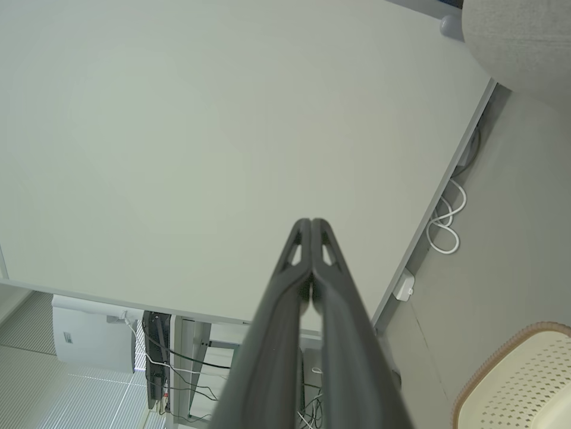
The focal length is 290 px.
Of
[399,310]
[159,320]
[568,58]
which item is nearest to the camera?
[568,58]

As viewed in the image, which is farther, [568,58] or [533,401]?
[533,401]

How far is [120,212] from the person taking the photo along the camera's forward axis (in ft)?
2.65

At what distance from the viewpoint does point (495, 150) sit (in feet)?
2.16

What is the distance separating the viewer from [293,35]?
59.1 centimetres

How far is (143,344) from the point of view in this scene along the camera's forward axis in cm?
113.8

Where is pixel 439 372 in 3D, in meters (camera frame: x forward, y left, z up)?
(0.714, -0.398, -0.412)

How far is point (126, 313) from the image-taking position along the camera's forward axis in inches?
43.17

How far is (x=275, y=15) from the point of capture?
575 millimetres

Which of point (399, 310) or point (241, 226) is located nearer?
point (241, 226)

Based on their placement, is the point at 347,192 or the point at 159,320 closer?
the point at 347,192

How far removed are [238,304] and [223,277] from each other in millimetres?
117

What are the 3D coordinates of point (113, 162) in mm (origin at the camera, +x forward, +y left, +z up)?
(740, 417, 127)

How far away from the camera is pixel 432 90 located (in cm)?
62.9

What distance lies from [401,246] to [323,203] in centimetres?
28.4

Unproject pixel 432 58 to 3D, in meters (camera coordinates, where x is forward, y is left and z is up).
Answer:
(0.597, -0.321, 0.343)

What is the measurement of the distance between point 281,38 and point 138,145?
16.09 inches

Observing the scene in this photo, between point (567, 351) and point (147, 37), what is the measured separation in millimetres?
905

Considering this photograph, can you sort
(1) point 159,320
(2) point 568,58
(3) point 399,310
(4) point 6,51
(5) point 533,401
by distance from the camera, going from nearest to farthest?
(2) point 568,58
(5) point 533,401
(4) point 6,51
(3) point 399,310
(1) point 159,320

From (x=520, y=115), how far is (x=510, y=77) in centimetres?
43.3

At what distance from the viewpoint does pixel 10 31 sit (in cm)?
60.2

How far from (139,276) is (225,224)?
332mm

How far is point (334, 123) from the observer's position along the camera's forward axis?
0.68 m
